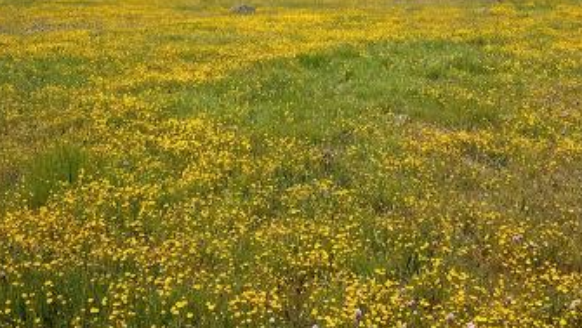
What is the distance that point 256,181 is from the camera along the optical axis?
11609mm

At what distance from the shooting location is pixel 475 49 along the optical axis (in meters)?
24.2

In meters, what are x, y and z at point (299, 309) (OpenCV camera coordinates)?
(0.10, 1.69, 7.80)

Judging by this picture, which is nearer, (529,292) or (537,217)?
(529,292)

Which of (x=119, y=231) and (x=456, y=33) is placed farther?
(x=456, y=33)

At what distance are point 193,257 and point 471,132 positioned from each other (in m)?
8.10

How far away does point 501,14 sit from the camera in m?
35.3

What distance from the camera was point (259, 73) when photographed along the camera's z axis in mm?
20206

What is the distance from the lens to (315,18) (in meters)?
35.7

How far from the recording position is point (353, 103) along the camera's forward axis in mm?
16643

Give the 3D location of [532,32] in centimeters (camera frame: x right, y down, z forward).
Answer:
(1026, -562, 2831)

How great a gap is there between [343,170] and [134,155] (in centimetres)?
395

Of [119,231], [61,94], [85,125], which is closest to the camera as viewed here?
[119,231]

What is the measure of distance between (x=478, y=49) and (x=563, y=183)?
13.5 meters

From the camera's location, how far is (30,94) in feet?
57.9

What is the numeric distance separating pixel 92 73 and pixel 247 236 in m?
13.1

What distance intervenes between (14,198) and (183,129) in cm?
450

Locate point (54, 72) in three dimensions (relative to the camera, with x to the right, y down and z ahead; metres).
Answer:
(-7.40, -2.89, 20.57)

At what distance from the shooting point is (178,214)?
10.0m

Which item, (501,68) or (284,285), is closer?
(284,285)

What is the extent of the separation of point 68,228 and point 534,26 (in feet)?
84.9

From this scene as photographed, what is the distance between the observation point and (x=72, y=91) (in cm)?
1802

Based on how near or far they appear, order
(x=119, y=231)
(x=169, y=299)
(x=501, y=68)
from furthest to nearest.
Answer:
1. (x=501, y=68)
2. (x=119, y=231)
3. (x=169, y=299)
